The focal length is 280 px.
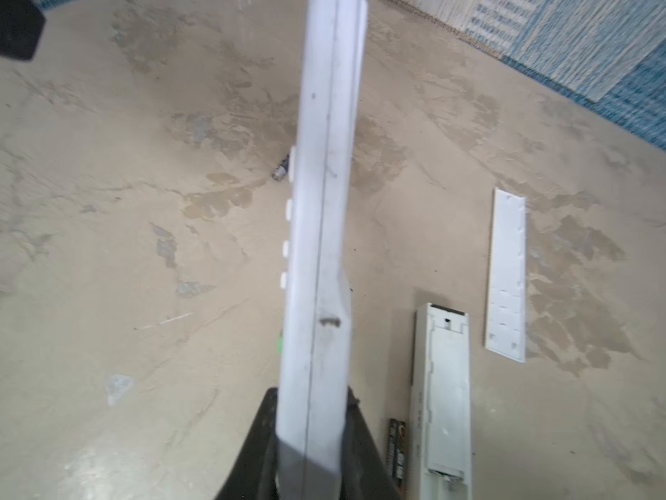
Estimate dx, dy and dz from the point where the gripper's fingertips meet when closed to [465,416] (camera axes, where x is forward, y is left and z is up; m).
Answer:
(0.086, -0.090, -0.045)

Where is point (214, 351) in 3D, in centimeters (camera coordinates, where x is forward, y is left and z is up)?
(18.6, 8.2, -6.4)

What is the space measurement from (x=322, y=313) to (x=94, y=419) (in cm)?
18.6

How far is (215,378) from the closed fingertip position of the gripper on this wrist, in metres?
0.113

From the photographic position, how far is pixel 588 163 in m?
0.337

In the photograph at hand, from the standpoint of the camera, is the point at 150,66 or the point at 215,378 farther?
the point at 150,66

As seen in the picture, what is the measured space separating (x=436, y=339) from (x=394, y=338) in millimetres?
30

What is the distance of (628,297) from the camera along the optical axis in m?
0.270

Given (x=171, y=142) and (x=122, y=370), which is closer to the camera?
(x=122, y=370)

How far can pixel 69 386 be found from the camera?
161 mm

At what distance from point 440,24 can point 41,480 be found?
618 millimetres

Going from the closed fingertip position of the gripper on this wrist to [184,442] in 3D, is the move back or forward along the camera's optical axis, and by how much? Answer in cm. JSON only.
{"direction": "forward", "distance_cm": 6.8}

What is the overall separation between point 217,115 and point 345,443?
0.947 ft

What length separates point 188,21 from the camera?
32.4 cm

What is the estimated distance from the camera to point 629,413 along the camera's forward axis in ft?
0.742

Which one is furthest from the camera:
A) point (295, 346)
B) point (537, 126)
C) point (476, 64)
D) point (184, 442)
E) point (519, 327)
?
point (476, 64)

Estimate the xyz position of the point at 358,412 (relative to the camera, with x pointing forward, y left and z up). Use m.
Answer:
(0.082, -0.007, -0.044)

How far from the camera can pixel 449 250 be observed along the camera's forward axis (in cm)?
25.5

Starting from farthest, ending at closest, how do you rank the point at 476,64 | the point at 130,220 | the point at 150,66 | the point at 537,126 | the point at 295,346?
the point at 476,64 → the point at 537,126 → the point at 150,66 → the point at 130,220 → the point at 295,346

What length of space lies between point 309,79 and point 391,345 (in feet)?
0.602

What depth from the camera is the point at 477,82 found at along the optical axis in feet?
1.208

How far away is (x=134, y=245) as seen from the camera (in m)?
0.203

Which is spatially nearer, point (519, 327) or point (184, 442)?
point (184, 442)

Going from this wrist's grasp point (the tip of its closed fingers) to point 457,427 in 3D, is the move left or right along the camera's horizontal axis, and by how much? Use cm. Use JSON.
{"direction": "right", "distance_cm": 8.3}

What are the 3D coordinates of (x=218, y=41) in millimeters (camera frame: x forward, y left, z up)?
(319, 137, 231)

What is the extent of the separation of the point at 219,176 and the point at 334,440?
227mm

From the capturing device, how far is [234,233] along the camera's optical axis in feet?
0.731
